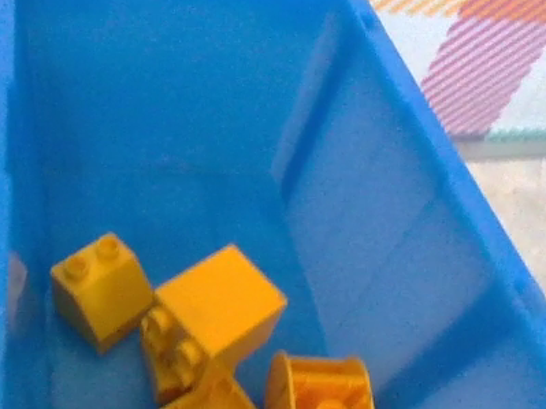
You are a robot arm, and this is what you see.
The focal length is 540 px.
Planning a pinch grasp: is the yellow brick at (101, 290) narrower than the 5 centimetres finger gap? yes
So how far away from us is the bright blue rectangular plastic bin at (189, 108) in this picture, in centimeters? 26.3
Please report the distance between the lens and the yellow brick at (101, 290). Use centimeters. 21.6
